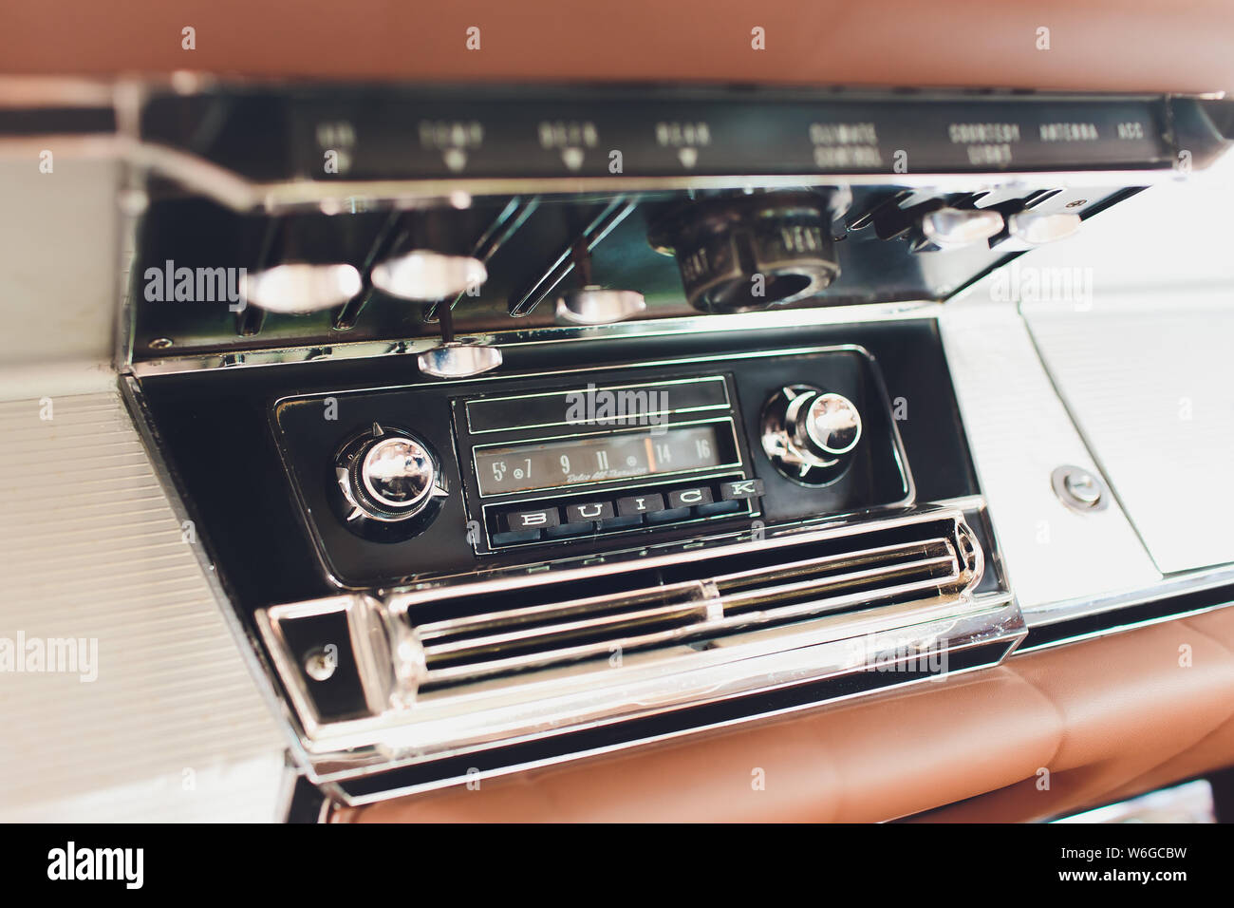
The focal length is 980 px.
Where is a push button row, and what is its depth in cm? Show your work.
Position in the image: (626, 512)
Edges: (495, 534), (761, 489)
Apparent span = √((761 − 495)² + (534 − 489)²) = 270 px
True span ≈ 10.0 cm
Distance from the camera = focal length × true span / apparent span = 980 × 10.0 / 270 = 36.3 cm
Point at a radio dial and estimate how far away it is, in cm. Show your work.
Position in the image: (389, 483)
Edges: (357, 438), (420, 529)
Apparent span = √((420 − 357)² + (529 − 438)²) = 111 px
True span ≈ 3.9 cm
Distance from the camera = focal length × true span / apparent span = 980 × 3.9 / 111 = 34.4 cm
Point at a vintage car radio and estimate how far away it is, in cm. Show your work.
Position in the image: (588, 461)
Edges: (297, 485), (895, 431)
Apparent span = √((895 − 297)² + (485 − 431)²) = 600 px
True span ≈ 22.3 cm
Distance from the camera = focal length × true span / apparent span = 980 × 22.3 / 600 = 36.4 cm
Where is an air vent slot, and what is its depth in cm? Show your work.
Position in the image: (687, 595)
Edges: (420, 640), (979, 551)
Apparent span = √((979 − 420)² + (640 − 551)²) = 566 px
True span ≈ 20.0 cm
Distance from the camera = focal length × true span / apparent span = 980 × 20.0 / 566 = 34.6 cm
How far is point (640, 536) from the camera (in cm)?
36.8
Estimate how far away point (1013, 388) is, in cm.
48.1
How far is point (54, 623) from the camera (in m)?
0.340
